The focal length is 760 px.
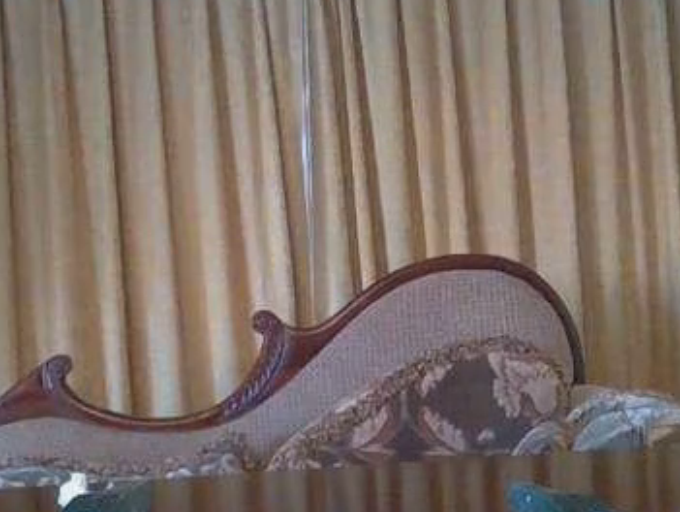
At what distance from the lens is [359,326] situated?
197.6cm

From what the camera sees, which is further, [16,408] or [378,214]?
[378,214]

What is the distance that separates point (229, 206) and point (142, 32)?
2.131 ft

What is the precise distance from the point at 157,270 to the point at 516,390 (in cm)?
130.1

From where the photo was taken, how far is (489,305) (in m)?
1.94

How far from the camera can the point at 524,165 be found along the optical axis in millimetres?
2607

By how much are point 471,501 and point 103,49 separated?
90.06 inches

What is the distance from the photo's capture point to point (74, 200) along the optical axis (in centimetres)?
249.9

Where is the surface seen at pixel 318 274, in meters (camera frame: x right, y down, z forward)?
(-0.072, 0.064, 2.497)

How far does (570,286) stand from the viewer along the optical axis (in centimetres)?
255.6

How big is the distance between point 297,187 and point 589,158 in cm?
98.0

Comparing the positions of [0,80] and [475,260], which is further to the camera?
[0,80]

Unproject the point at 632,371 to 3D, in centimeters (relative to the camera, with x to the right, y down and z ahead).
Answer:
(98.0, 39.1, 257.8)

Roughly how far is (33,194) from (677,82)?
2169 mm

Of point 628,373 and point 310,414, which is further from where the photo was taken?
point 628,373

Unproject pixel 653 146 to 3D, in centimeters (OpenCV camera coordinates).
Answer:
(103.9, -35.8, 261.5)

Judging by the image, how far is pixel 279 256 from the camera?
2482mm

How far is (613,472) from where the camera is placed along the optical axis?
2.323 feet

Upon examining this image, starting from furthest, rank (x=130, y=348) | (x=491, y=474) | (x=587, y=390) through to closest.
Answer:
(x=130, y=348) → (x=587, y=390) → (x=491, y=474)

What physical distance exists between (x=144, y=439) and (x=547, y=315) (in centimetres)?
108.2

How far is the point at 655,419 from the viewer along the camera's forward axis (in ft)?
4.66

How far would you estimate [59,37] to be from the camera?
8.328ft

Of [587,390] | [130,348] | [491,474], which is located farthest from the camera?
[130,348]
